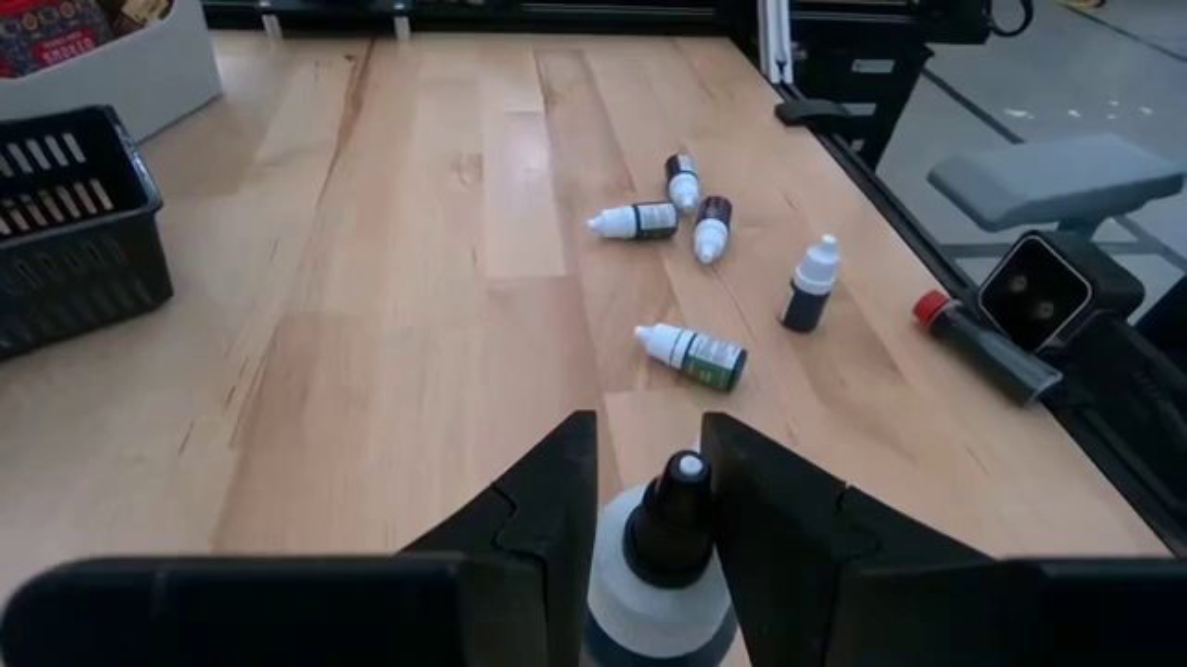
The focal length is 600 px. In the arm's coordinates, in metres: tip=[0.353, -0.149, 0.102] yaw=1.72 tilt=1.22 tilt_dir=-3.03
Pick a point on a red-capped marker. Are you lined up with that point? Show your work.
Red-capped marker: pixel (983, 343)
Where the gripper would land, going straight down: below the image
Error right in the image ~ 0.173 m
Error up in the image ~ 0.135 m
Image right, in the arm's axes = (cos(yaw), sin(yaw)) = (cos(1.72), sin(1.72)) = (-0.149, 0.989)
Image up, in the arm's axes = (-sin(yaw), cos(yaw)) = (-0.989, -0.149)
Move = error right * image right + error up * image up = 0.173 * (-0.149, 0.989) + 0.135 * (-0.989, -0.149) = (-0.159, 0.151) m
New position = tip + move = (0.353, -0.149) + (-0.159, 0.151) = (0.194, 0.002) m
Length of the move = sqrt((-0.159)**2 + 0.151**2) = 0.219 m
Lined up (within 0.02 m)? 0.219 >= 0.02, so no
